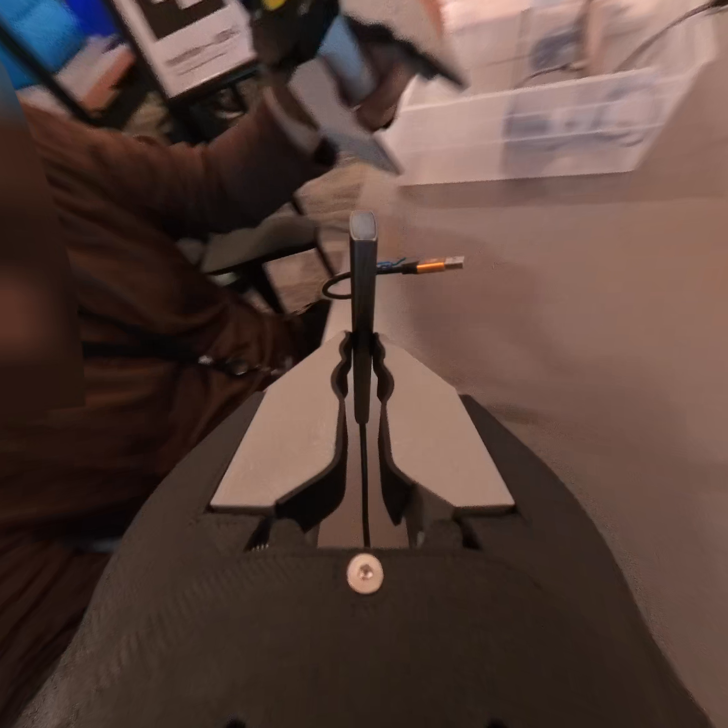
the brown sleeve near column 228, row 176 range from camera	35.9 cm.
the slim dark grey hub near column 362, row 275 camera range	10.8 cm.
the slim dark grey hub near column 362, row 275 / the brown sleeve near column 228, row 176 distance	35.2 cm.
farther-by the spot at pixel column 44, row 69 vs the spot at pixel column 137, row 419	52.4 cm.
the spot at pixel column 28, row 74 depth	86.1 cm.
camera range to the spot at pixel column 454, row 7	40.6 cm.
